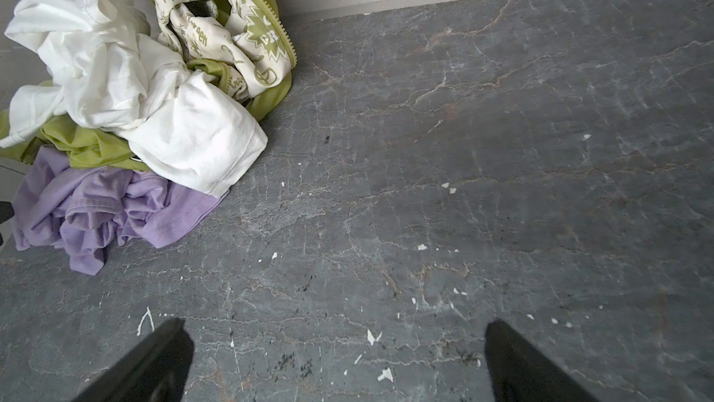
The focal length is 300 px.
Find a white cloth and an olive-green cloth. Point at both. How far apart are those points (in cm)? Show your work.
White cloth: at (200, 140), depth ~ 29.0 cm
Olive-green cloth: at (92, 147), depth ~ 30.3 cm
Difference in the image plane ~ 11.4 cm
Depth difference = 30.3 - 29.0 = 1.3 cm
Straight-line distance = sqrt(difference in the image plane**2 + depth difference**2) = sqrt(11.4**2 + 1.3**2) = 11.5 cm
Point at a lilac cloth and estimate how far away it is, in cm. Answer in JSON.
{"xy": [77, 209], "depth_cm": 31.7}
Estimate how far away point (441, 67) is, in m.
0.304
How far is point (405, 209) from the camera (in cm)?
25.9
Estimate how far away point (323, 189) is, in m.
0.296
